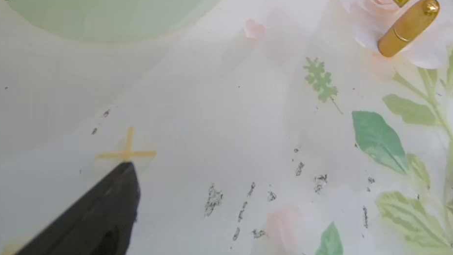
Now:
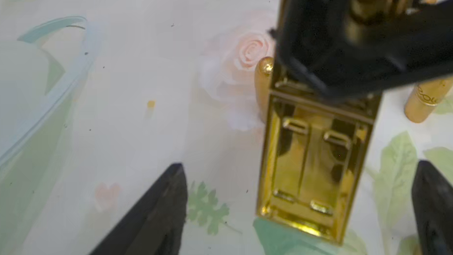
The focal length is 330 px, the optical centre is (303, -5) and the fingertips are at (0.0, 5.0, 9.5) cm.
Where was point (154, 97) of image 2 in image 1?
out of view
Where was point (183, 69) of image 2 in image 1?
out of view
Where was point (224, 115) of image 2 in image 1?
[351, 26]
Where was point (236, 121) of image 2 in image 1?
[358, 36]
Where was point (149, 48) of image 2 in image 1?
out of view
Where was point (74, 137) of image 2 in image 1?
out of view
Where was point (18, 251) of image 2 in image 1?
[189, 28]
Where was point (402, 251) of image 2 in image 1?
out of view
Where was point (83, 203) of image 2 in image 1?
[236, 24]
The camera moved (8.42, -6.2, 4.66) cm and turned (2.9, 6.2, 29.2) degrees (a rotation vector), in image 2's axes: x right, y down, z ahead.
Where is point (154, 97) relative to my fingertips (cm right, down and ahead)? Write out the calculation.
Match in image 1: out of view, so can't triangulate
Depth by eye ≈ 26.4 cm
Right of the camera ≈ -11.9 cm
Down from the camera ≈ 7.6 cm
Offset = (right, down, depth) - fingertips = (-11.9, 7.6, 26.4) - (0.0, 5.0, 9.5) = (-11.9, 2.6, 16.9) cm
Would the fingertips close on that exact spot? no
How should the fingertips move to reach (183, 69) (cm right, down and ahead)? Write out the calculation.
Match in image 1: out of view, so can't triangulate
Depth by eye ≈ 28.0 cm
Right of the camera ≈ -10.2 cm
Down from the camera ≈ 5.8 cm
Offset = (right, down, depth) - fingertips = (-10.2, 5.8, 28.0) - (0.0, 5.0, 9.5) = (-10.2, 0.8, 18.5) cm
Would the fingertips close on that exact spot? no
